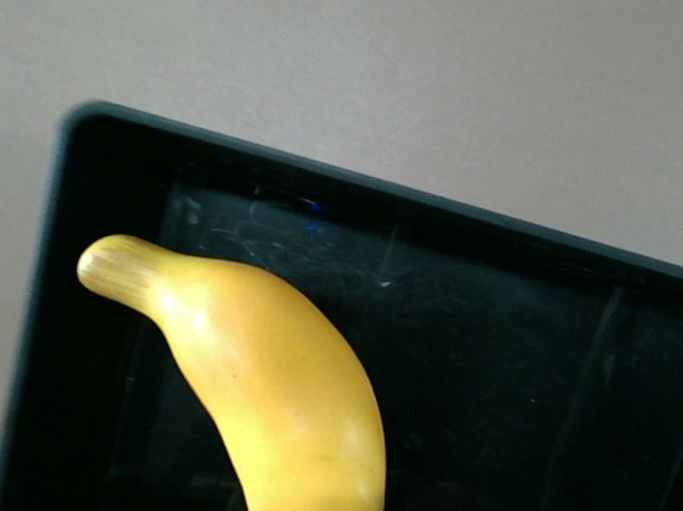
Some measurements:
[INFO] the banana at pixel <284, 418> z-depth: 0.128m
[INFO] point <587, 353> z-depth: 0.289m
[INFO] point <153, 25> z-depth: 0.269m
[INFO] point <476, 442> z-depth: 0.293m
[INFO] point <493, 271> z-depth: 0.283m
